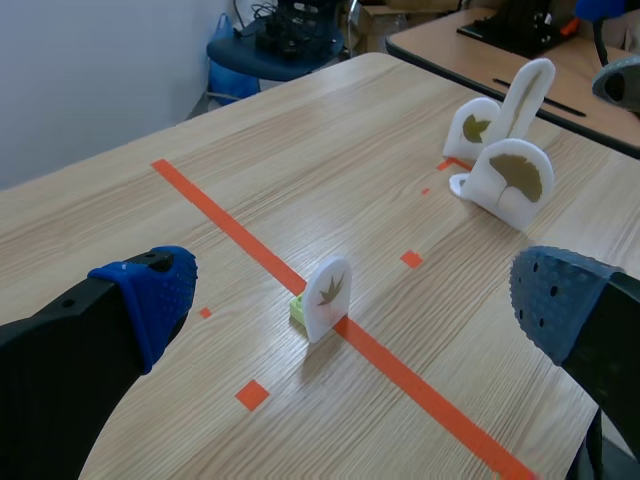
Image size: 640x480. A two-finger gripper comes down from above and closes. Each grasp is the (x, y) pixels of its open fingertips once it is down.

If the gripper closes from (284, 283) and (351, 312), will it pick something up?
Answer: Yes

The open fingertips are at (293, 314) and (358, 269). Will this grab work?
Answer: Yes

